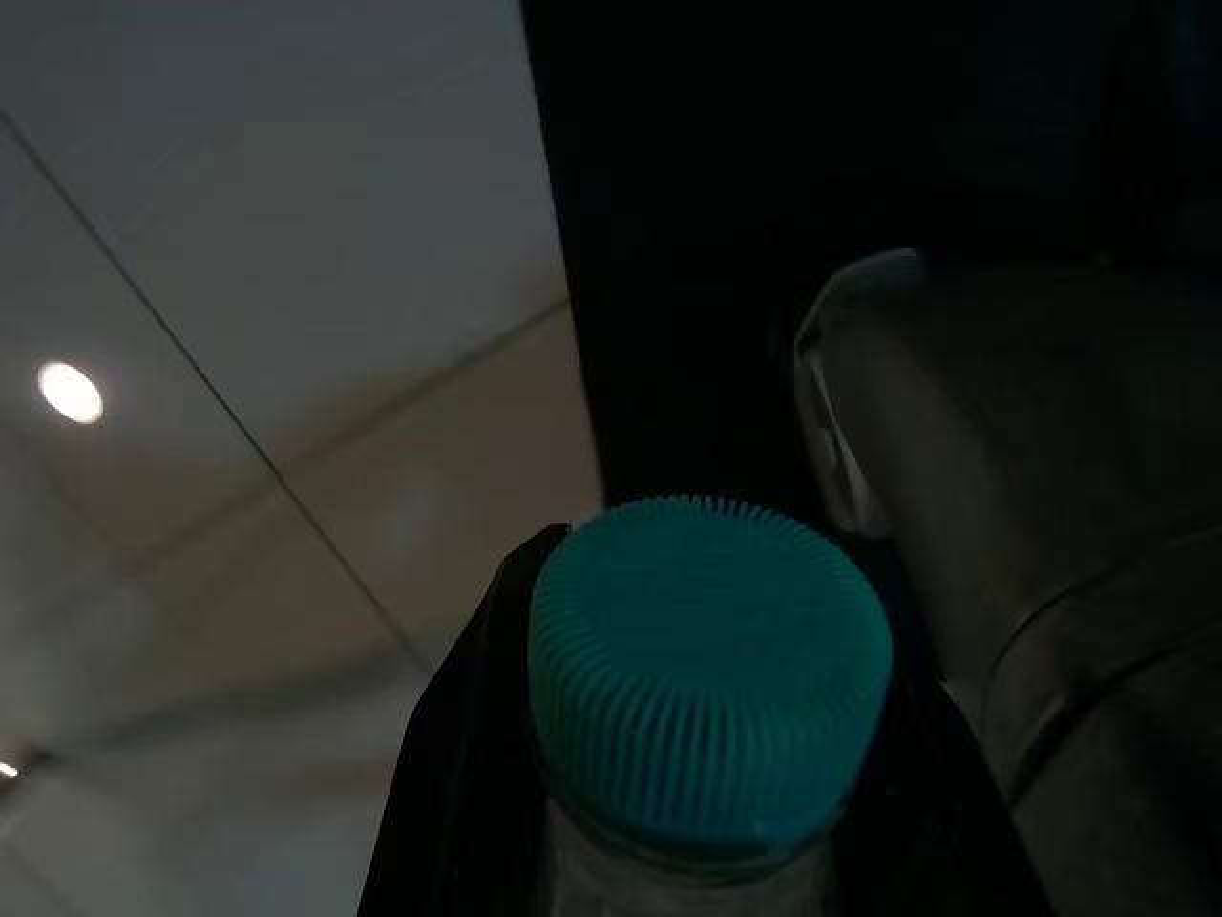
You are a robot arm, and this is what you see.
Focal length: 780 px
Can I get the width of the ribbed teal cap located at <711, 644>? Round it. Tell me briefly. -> I'd say 3 cm.
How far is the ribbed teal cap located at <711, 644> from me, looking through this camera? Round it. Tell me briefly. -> 6 cm or so.
